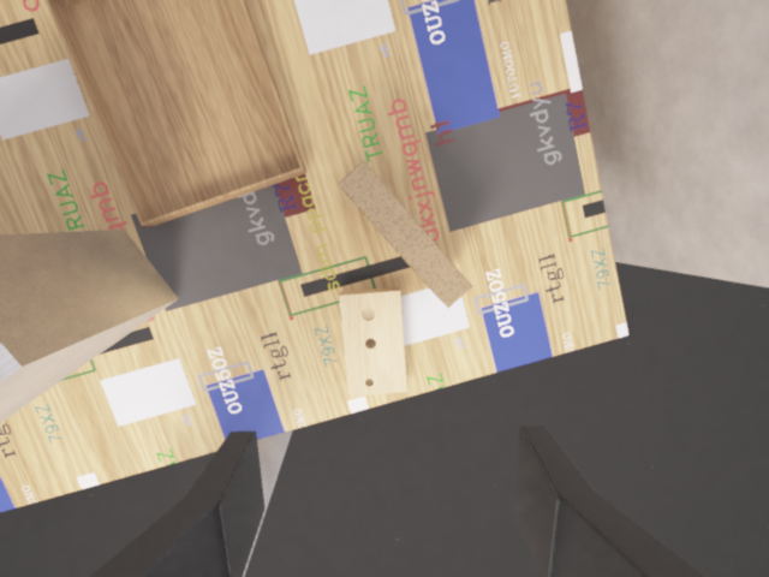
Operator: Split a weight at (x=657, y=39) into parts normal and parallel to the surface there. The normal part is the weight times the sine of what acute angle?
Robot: about 0 degrees
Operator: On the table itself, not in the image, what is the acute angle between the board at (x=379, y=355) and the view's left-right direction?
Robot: about 86 degrees
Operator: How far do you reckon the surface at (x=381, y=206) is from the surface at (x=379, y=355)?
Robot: about 15 centimeters
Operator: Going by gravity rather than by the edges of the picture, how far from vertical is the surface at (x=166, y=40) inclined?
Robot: about 90 degrees
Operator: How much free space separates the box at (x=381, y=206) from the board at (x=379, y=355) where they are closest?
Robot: about 2 centimeters
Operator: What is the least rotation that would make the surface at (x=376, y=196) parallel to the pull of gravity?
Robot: about 90 degrees
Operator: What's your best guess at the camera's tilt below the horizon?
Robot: about 81 degrees
